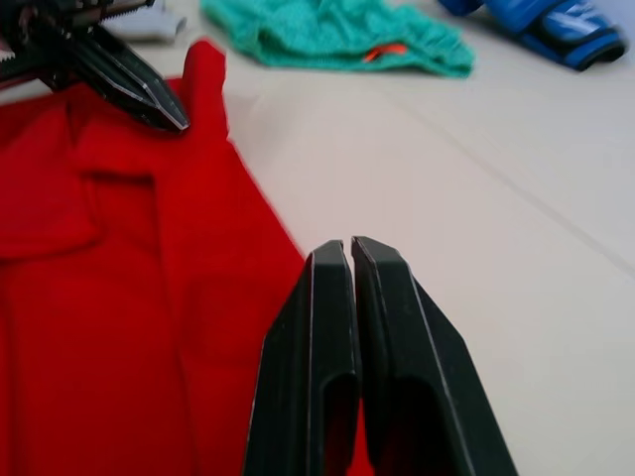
What's the z-distance of the surface at (186,141) from the camera, in millimetres? Reply in plain English.
Answer: Depth: 214 millimetres.
Does the surface at (159,302) sit beyond the 70 millimetres mark from the camera? Write 1 for yes and 0 for no.
Answer: 1
Judge whether the surface at (333,323) lies more than 40 millimetres away from the camera. Write 1 for yes and 0 for no.
Answer: 1
Is the surface at (390,42) less than 200 millimetres out from the lens? Write 1 for yes and 0 for no.
Answer: 0
The surface at (159,302) and the surface at (390,42): distance, in millimetres? Reply in plain English.
Answer: ~347 millimetres
Is the surface at (439,43) more distant from the camera than 520 millimetres? Write 1 for yes and 0 for no.
Answer: 0
